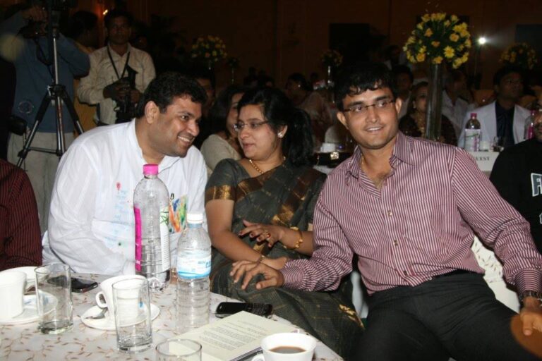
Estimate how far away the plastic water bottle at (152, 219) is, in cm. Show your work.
Edges: (151, 164), (152, 290)
Physical span ≈ 38.4 cm
Span in pixels = √((152 − 151)² + (290 − 164)²) = 126 px
Focal length ≈ 520 px
Distance = focal length × physical span / span in pixels = 520 × 38.4 / 126 = 158.5 cm
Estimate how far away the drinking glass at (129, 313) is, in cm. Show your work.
Edges: (129, 278), (135, 352)
Physical span ≈ 15.7 cm
Span in pixels = √((135 − 129)² + (352 − 278)²) = 74 px
Distance = focal length × physical span / span in pixels = 520 × 15.7 / 74 = 110.3 cm
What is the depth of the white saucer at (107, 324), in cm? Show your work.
Edges: (80, 318), (159, 315)
Physical span ≈ 18.3 cm
Span in pixels = √((159 − 80)² + (318 − 315)²) = 79 px
Distance = focal length × physical span / span in pixels = 520 × 18.3 / 79 = 120.5 cm
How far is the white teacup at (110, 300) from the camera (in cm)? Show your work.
Edges: (143, 276), (108, 316)
Physical span ≈ 12.5 cm
Span in pixels = √((143 − 108)² + (316 − 276)²) = 53 px
Distance = focal length × physical span / span in pixels = 520 × 12.5 / 53 = 122.6 cm
